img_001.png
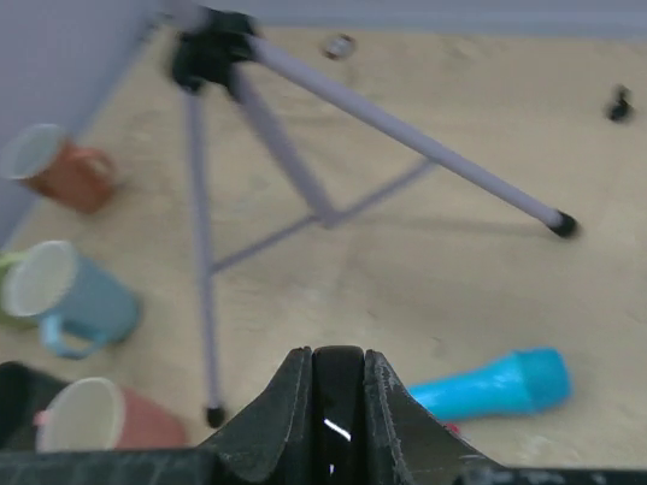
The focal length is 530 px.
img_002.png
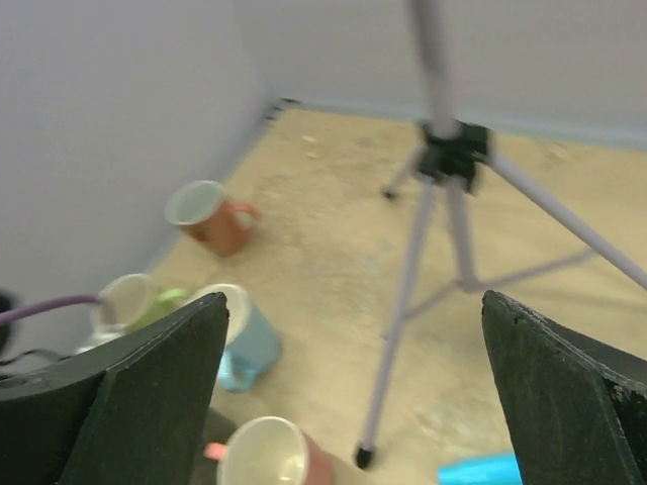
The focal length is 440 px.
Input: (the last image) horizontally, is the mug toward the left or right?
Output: Left.
